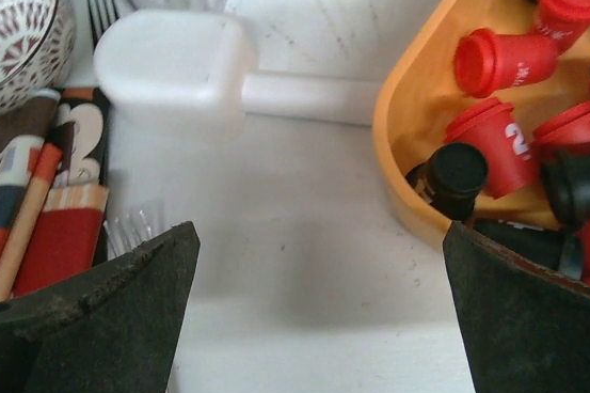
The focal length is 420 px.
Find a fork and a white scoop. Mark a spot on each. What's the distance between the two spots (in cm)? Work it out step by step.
Fork: at (102, 8), depth ≈ 28.0 cm
White scoop: at (176, 69), depth ≈ 21.8 cm
Difference across the image ≈ 9.0 cm
Depth difference = 28.0 - 21.8 = 6.2 cm
Total distance = √(difference across the image² + depth difference²) = √(9.0² + 6.2²) = 10.9 cm
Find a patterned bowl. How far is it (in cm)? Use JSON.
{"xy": [12, 11], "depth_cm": 26.6}
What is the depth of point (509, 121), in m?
0.192
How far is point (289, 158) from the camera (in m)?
0.236
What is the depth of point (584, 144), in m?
0.182
